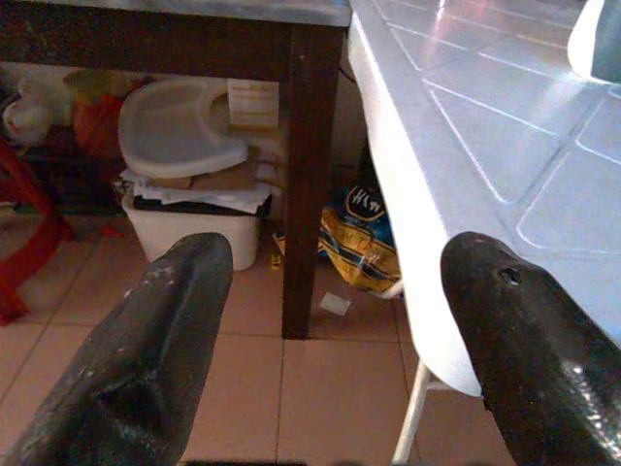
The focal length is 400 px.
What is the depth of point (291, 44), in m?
0.453
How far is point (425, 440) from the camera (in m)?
0.745
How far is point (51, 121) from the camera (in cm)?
103.8
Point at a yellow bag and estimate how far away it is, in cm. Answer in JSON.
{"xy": [364, 244], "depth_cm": 87.2}
